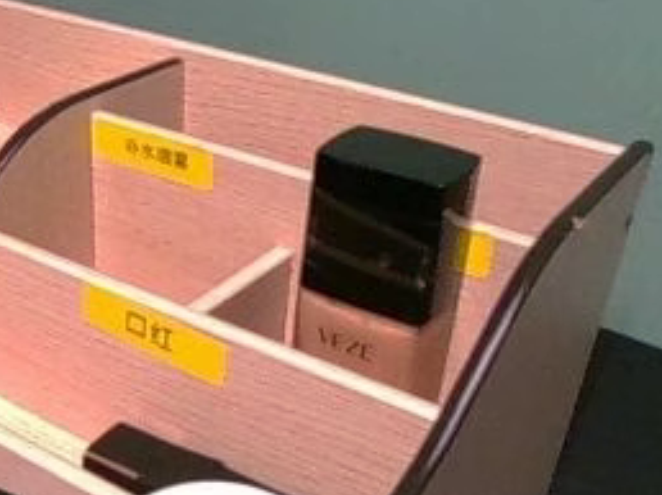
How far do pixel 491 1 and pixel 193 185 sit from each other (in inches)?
8.44

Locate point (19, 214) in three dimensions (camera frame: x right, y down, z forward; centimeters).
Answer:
(-10.1, -1.1, 32.1)

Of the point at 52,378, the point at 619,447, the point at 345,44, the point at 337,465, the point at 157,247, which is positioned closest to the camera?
the point at 337,465

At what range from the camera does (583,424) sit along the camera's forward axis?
1.392ft

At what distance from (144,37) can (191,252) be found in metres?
0.098

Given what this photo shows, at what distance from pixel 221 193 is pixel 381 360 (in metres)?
0.081

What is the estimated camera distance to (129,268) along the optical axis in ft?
1.167

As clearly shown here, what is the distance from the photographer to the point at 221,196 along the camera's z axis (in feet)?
1.063

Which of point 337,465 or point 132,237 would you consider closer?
point 337,465

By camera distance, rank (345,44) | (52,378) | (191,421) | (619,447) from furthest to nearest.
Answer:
(345,44), (619,447), (52,378), (191,421)

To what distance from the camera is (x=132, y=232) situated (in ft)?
1.148

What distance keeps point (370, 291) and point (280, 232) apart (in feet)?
0.179

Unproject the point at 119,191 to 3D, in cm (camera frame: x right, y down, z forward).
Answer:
(-7.3, -2.0, 34.6)

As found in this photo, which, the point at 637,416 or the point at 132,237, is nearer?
the point at 132,237

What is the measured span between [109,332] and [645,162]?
0.160m

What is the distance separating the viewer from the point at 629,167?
0.975 feet

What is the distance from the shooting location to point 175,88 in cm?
37.9

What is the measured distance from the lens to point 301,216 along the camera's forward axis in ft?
1.022

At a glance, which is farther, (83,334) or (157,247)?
(157,247)

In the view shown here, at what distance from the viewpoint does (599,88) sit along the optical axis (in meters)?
0.476

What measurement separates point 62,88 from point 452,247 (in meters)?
0.211

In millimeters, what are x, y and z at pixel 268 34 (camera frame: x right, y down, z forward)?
(-35, -111, 554)

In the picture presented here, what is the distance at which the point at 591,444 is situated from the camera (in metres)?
0.412
